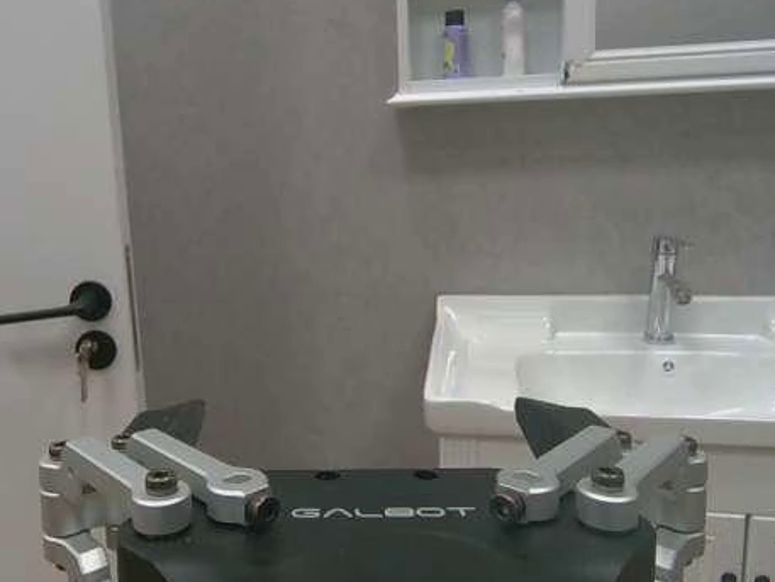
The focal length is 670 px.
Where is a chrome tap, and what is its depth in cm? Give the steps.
Location: (669, 291)
Opposite edges: (665, 343), (675, 238)
Apparent size = sqrt((675 - 665)^2 + (343 - 238)^2) = 105 px
True size: about 19.0 cm
Depth = focal length * true size / apparent size = 670 * 19.0 / 105 = 121.2 cm
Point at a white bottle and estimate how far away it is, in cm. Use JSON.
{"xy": [514, 50], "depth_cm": 116.6}
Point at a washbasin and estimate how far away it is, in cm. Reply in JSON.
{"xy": [748, 377], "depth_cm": 112.3}
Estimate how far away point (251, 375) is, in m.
1.452
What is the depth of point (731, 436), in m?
0.818
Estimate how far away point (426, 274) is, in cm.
133.3
